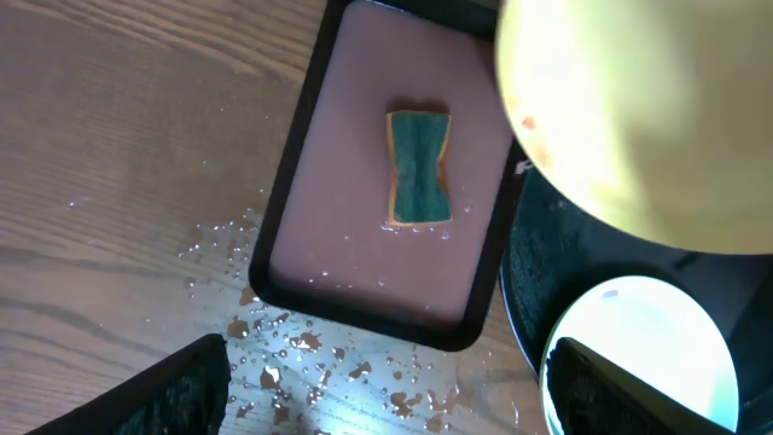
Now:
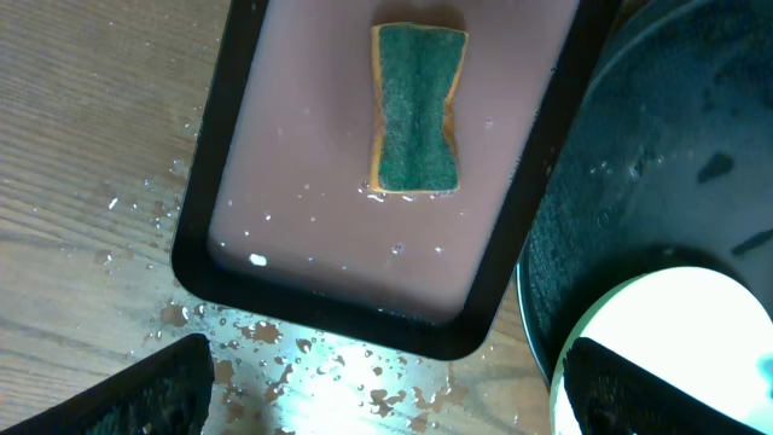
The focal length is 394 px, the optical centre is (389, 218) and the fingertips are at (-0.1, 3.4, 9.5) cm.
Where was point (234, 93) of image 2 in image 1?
[292, 160]
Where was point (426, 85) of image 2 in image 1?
[424, 150]
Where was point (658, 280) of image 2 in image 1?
[615, 287]
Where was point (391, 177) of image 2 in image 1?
[403, 213]
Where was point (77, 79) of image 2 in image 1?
[186, 156]
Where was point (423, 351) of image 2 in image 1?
[431, 343]
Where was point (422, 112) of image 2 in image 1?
[422, 168]
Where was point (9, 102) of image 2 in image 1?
[138, 172]
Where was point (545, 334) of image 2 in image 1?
[531, 338]
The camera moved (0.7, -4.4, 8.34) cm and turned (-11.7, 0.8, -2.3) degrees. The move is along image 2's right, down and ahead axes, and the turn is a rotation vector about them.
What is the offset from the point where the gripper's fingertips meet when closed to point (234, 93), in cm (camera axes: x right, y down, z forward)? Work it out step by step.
Same point in image 1: (292, 160)
Lens distortion: small
With the camera's turn undone = (292, 160) rotated by (11.7, -0.8, 2.3) degrees = (285, 69)
Parallax in x = 285 - 234 = 51 px
Pixels from centre = 285 - 389 = -104 px
Depth = (focal length × move right - pixels from centre × move ahead) / parallax = (394 × 0.7 - (-104) × 8.34) / 51 = (275.8 - (-867.36)) / 51 = 1143.16 / 51 = 22.4 cm
Right of the camera = (x - centre x) × depth / focal length = (234 - 389) × 22.4 / 394 = -8.8 cm
Down from the camera = (y - centre y) × depth / focal length = (93 - 218) × 22.4 / 394 = -7.1 cm
From the fingertips = (right, down, depth) - fingertips = (-8.8, -7.1, 22.4) - (-0.1, 3.4, 9.5) = (-8.7, -10.5, 12.9) cm
Between the fingers? no
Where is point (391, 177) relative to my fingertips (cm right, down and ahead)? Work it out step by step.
Same point in image 1: (403, 213)
Lens distortion: small
With the camera's turn undone = (403, 213) rotated by (11.7, -0.8, 2.3) degrees = (400, 132)
Parallax in y = 132 - 177 = -45 px
Pixels from centre = 132 - 218 = -86 px
Depth = (focal length × move down - pixels from centre × move ahead) / parallax = (394 × (-4.4) - (-86) × 8.34) / (-45) = (-1733.6 - (-717.24)) / (-45) = -1016.36 / (-45) = 22.6 cm
Right of the camera = (x - centre x) × depth / focal length = (391 - 389) × 22.6 / 394 = 0.1 cm
Down from the camera = (y - centre y) × depth / focal length = (177 - 218) × 22.6 / 394 = -2.4 cm
From the fingertips = (right, down, depth) - fingertips = (0.1, -2.4, 22.6) - (-0.1, 3.4, 9.5) = (0.2, -5.8, 13.1) cm
Between the fingers? no
